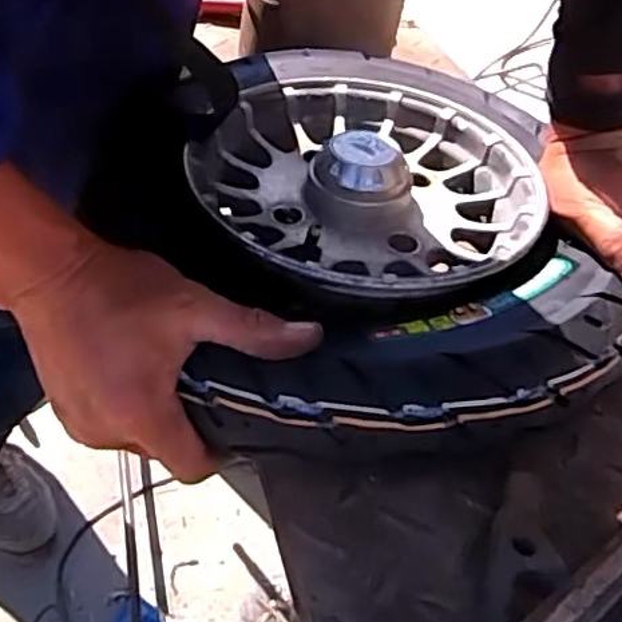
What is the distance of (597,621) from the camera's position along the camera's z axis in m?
0.35

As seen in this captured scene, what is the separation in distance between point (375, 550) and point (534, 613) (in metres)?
0.07

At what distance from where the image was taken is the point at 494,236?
459 mm

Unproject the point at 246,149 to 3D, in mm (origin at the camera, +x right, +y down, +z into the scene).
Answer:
(-45, -111, 493)

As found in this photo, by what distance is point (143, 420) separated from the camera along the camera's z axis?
34.0 centimetres

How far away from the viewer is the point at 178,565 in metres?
1.07

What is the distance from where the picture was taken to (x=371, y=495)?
382 millimetres

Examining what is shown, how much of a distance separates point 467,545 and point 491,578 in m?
0.02

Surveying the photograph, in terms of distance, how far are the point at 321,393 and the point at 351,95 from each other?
26.3 centimetres

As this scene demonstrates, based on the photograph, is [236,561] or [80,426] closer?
[80,426]

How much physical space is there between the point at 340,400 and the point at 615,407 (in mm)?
188

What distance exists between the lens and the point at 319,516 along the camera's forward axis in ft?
1.20

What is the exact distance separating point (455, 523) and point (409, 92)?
0.29 m

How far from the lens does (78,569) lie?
1.05 m

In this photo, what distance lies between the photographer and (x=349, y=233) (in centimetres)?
43.8

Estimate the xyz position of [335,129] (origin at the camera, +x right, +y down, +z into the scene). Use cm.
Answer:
(1.6, -13.3, 53.1)

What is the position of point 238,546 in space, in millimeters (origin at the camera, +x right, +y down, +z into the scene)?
(-107, 316, 1091)

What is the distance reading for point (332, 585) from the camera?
34.6 centimetres

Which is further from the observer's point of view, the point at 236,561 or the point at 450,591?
the point at 236,561

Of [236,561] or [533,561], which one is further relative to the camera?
[236,561]

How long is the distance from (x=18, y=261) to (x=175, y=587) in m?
0.82
